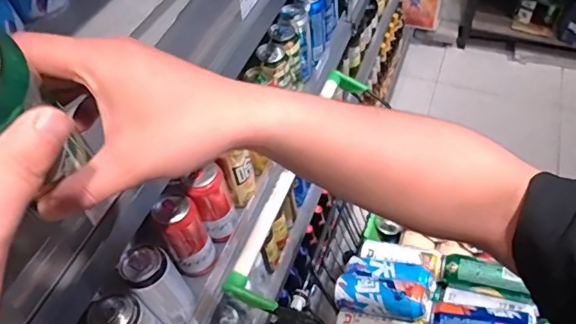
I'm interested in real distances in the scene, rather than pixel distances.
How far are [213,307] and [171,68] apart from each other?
558 mm

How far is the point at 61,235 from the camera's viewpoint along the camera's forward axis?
1.343 ft

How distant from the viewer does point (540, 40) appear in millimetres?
2350

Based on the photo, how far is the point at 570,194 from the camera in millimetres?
323

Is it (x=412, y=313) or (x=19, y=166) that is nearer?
(x=19, y=166)

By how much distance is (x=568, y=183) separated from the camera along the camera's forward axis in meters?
0.332

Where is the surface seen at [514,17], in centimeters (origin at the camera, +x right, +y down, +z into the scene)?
(121.9, -77.4, 235.6)

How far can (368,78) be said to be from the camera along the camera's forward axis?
5.714 feet

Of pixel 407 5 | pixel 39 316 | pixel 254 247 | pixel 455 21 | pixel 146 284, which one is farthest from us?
pixel 455 21

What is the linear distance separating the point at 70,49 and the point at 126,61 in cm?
2.8

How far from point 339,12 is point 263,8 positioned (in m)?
0.545

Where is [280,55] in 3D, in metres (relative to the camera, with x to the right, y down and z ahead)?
(-0.013, -0.205, 0.883)

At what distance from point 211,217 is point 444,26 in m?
2.227

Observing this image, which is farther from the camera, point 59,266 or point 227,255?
point 227,255

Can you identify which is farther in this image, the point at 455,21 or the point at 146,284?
the point at 455,21

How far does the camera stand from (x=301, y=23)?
3.107 ft

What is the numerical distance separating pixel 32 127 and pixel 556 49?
2.717 metres

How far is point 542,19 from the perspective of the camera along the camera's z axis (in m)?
2.301

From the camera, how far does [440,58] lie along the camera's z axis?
2.499 metres

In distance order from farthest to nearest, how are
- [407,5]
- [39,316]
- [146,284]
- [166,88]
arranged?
1. [407,5]
2. [146,284]
3. [39,316]
4. [166,88]

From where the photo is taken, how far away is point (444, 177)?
32.2 cm

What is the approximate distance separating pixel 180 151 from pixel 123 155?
32 millimetres

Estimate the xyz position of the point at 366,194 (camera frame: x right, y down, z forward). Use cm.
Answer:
(6.0, 2.5, 33.7)
